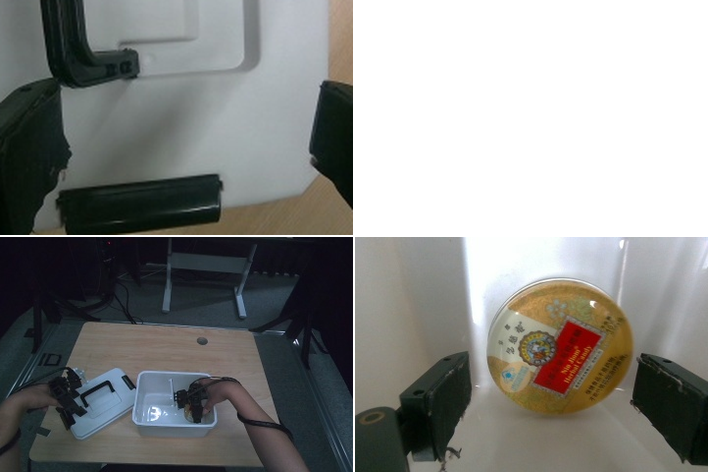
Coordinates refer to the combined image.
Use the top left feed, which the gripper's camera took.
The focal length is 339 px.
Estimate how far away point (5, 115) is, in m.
0.08
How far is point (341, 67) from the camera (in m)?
0.18
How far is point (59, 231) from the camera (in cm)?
17.1
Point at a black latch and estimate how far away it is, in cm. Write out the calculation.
Position in the image: (139, 206)
Edges: (59, 215), (220, 198)
Apparent size = √((220 − 59)² + (215 − 198)²) = 162 px
Real size ≈ 6.9 cm
Depth = focal length × real size / apparent size = 339 × 6.9 / 162 = 14.4 cm
